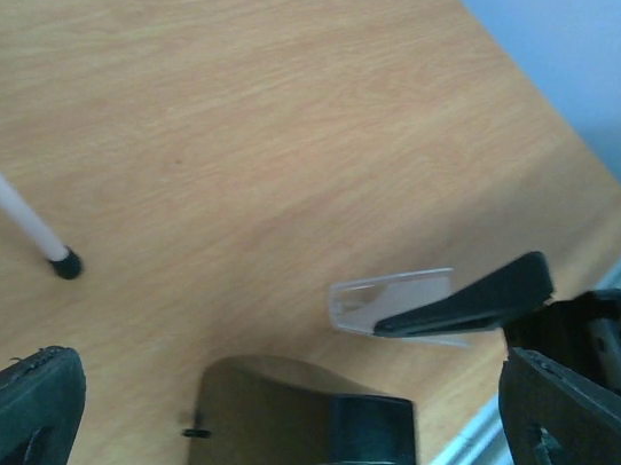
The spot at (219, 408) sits 0.29 m from the camera.
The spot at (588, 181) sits 0.63 m from the camera.
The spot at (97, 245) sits 0.36 m from the camera.
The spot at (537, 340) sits 0.22 m from the camera.
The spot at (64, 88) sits 0.40 m from the camera.
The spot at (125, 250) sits 0.36 m from the camera.
